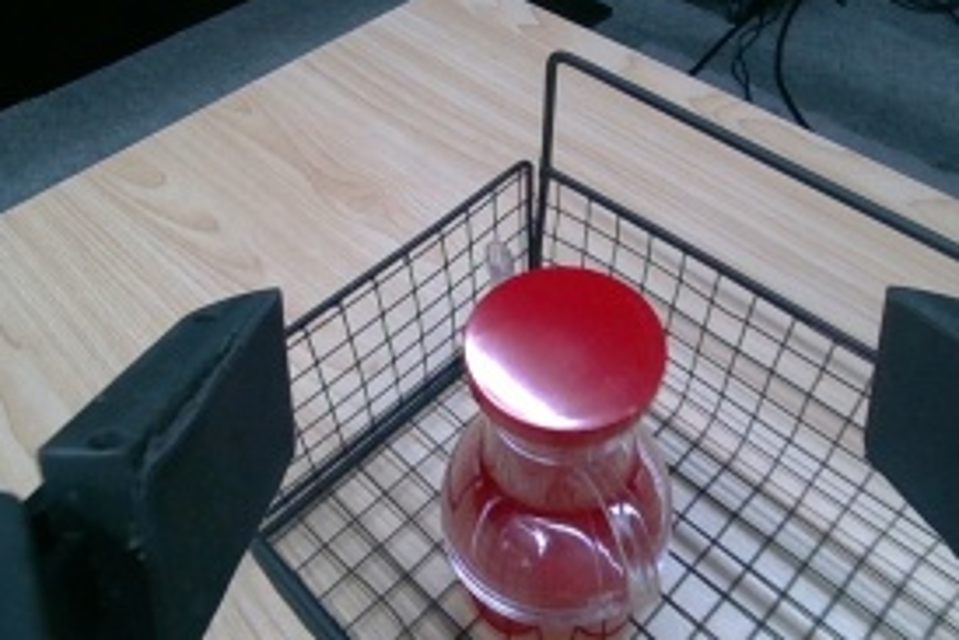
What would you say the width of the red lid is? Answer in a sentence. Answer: A gripper closing on the red lid needs an opening of about 4.1 cm.
